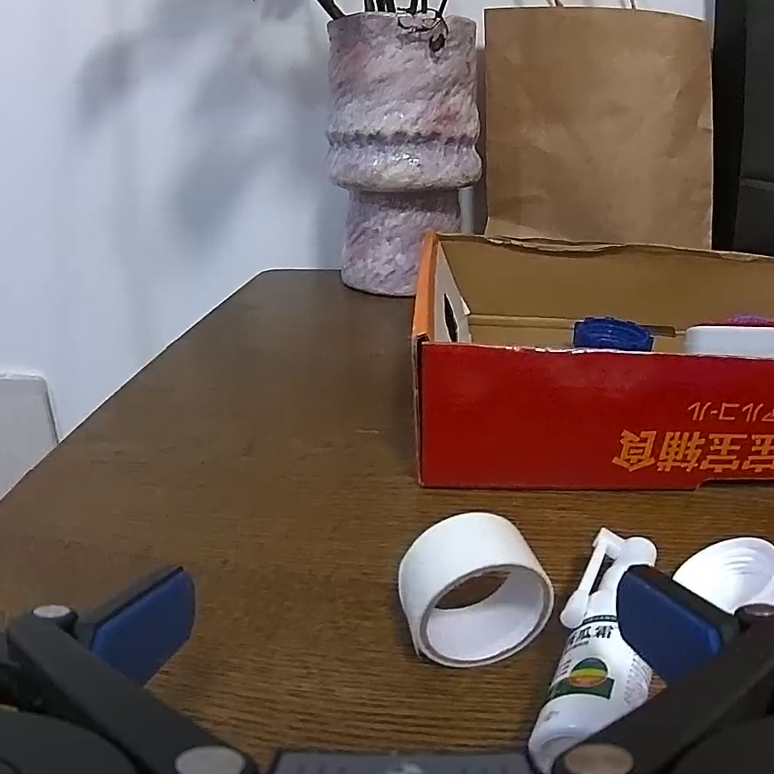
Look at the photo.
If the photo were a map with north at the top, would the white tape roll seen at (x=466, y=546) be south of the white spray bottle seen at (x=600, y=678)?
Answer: no
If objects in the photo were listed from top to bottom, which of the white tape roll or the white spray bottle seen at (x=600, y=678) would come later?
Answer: the white spray bottle
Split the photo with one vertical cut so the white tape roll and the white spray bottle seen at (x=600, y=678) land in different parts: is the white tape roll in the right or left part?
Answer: left
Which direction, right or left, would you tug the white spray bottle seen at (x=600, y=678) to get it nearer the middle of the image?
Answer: left
